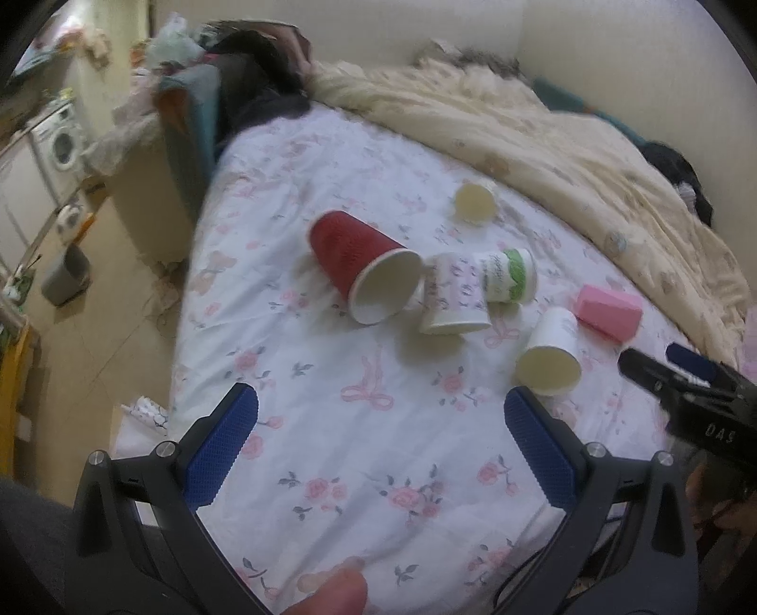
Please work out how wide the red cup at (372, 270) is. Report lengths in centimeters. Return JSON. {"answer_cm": 7.3}
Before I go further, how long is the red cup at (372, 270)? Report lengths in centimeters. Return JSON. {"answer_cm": 12.9}
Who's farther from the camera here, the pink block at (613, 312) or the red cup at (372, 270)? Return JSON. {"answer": "pink block"}
